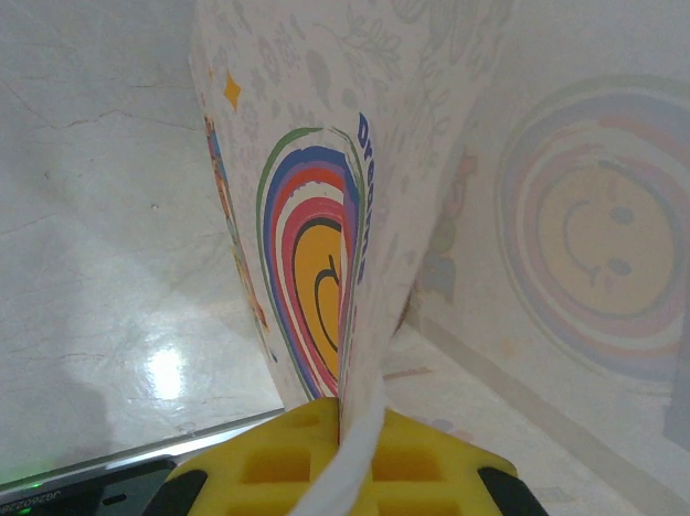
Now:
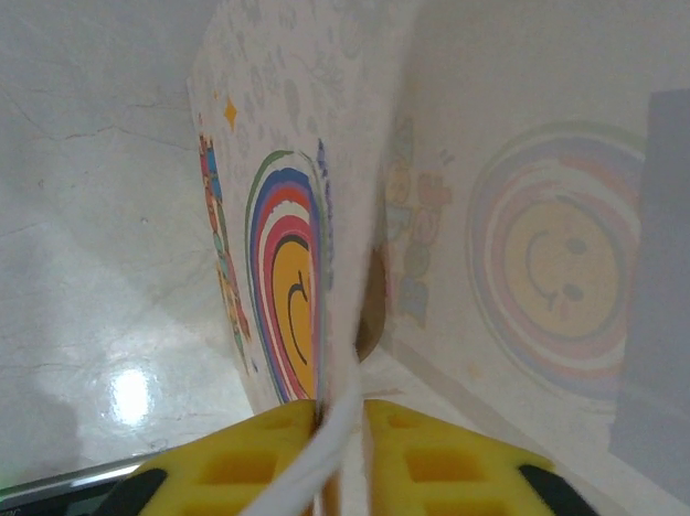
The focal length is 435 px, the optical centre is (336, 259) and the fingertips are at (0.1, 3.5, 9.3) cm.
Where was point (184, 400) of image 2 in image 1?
[208, 384]
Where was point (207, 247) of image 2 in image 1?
[221, 231]
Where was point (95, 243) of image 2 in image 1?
[107, 232]
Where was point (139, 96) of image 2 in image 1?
[139, 76]
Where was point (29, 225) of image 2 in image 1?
[39, 218]
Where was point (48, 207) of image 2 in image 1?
[56, 199]
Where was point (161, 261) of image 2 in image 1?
[175, 247]
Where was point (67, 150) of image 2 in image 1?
[71, 138]
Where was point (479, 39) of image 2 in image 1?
out of view
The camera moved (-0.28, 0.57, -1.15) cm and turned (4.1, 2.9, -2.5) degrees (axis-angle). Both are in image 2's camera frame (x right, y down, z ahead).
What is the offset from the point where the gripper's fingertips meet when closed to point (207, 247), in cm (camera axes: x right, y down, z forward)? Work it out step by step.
In image 1: (221, 231)
Lens distortion: small
Corrected for the turn = (221, 231) rotated by (-4.1, -2.9, 2.5) degrees = (198, 256)
Parallax in x = 198 − 207 = -9 px, too small to triangulate
Depth by eye ≈ 30.3 cm
Right of the camera = (x − centre x) × depth ÷ focal length = (207 − 336) × 30.3 ÷ 435 = -9.0 cm
Down from the camera = (y − centre y) × depth ÷ focal length = (247 − 259) × 30.3 ÷ 435 = -0.8 cm
From the fingertips = (right, down, depth) − fingertips = (-9.0, -0.8, 30.3) − (0.1, 3.5, 9.3) = (-9.1, -4.3, 21.0) cm
Between the fingers? no
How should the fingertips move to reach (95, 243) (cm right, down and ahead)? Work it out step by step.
In image 1: (107, 232)
Lens distortion: small
Corrected for the turn = (107, 232) rotated by (-4.1, -2.9, 2.5) degrees = (80, 252)
Parallax in x = 80 − 95 = -15 px
Pixels from centre = 80 − 336 = -256 px
Depth = (focal length × move right − pixels from centre × move ahead) ÷ parallax = (435 × (-0.28) − (-256) × (-1.15)) ÷ (-15) = (-121.8 − 294.4) ÷ (-15) = -416.2 ÷ (-15) = 27.7 cm
Right of the camera ≈ -15.5 cm
Down from the camera ≈ -1.1 cm
From the fingertips = (right, down, depth) − fingertips = (-15.5, -1.1, 27.7) − (0.1, 3.5, 9.3) = (-15.6, -4.6, 18.4) cm
Between the fingers? no
